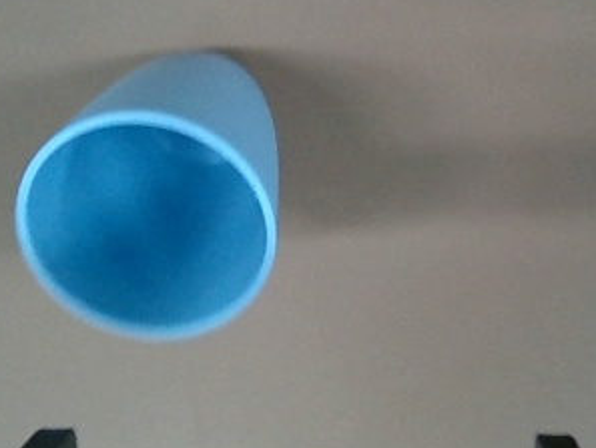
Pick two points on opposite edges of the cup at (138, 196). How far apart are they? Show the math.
Real span ≈ 7.8 cm
Opposite edges: (17, 196), (277, 196)
Apparent span = 277 − 17 = 260 px
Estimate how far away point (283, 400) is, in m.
0.40
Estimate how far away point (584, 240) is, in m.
0.36
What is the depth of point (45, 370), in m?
0.39
